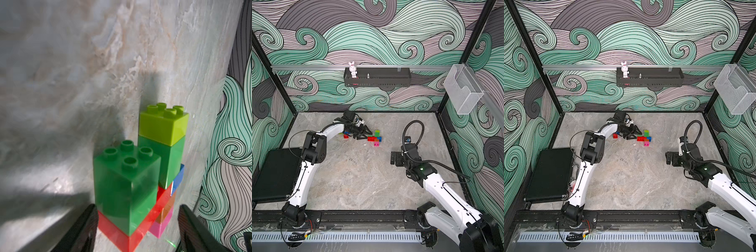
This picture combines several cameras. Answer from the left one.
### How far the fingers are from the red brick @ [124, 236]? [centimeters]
1.7 cm

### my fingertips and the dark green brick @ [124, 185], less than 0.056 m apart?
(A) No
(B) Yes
B

